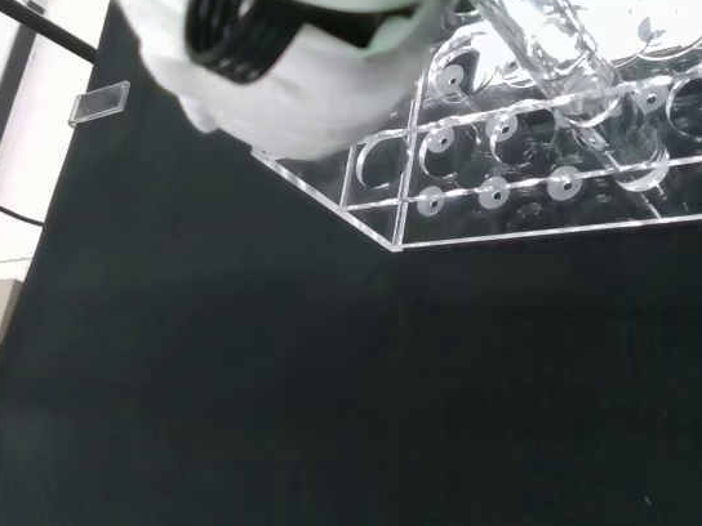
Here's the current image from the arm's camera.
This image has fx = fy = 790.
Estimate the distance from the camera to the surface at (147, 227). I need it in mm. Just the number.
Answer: 365
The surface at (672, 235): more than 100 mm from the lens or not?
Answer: Yes
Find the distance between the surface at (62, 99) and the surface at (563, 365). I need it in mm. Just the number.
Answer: 2008
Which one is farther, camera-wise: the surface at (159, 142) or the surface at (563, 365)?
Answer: surface at (159, 142)
